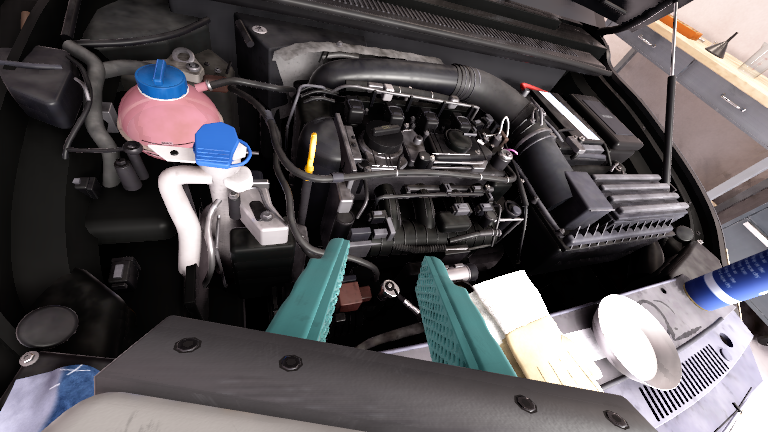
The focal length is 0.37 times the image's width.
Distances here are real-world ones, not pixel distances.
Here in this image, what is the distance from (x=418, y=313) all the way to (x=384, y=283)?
0.271 feet

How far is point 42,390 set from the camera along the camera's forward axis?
30.3 centimetres

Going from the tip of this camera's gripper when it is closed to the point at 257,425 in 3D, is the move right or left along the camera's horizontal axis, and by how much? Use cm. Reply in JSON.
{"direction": "left", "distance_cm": 1.9}

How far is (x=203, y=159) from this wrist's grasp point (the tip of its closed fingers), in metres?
0.34

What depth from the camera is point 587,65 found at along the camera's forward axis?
102.5 centimetres

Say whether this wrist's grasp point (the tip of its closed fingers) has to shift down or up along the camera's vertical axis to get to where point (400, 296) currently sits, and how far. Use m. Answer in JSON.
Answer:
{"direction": "down", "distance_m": 0.120}

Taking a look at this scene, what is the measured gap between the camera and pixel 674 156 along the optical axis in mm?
998

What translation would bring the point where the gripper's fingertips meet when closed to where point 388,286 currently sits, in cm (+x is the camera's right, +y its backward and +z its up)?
(0.9, -38.2, -10.1)

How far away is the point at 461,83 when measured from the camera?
30.45 inches

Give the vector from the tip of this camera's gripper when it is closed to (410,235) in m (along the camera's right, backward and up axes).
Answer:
(0.052, -0.414, -0.008)

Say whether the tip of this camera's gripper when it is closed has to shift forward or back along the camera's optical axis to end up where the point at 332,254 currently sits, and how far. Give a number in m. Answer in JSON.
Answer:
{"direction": "back", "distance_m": 0.032}

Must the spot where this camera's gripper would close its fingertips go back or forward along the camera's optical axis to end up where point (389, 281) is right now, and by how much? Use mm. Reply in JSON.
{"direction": "forward", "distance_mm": 391}

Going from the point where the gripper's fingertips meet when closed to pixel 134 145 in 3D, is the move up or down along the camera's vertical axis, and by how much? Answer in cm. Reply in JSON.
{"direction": "up", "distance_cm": 13.8}

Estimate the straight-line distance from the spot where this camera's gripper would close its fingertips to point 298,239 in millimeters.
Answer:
324

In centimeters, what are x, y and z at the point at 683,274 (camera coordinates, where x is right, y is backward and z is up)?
(67.8, -69.0, -13.2)

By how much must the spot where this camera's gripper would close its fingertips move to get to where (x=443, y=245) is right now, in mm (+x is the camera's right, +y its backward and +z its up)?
(119, -426, -29)

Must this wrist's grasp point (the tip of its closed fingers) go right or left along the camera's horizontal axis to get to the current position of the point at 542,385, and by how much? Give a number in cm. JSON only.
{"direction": "right", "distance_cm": 3.8}

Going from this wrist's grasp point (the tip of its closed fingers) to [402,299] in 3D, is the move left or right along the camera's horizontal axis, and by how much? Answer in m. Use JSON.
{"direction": "right", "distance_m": 0.035}

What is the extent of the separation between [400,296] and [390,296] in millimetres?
19

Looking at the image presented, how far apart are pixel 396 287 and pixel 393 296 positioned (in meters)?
0.02
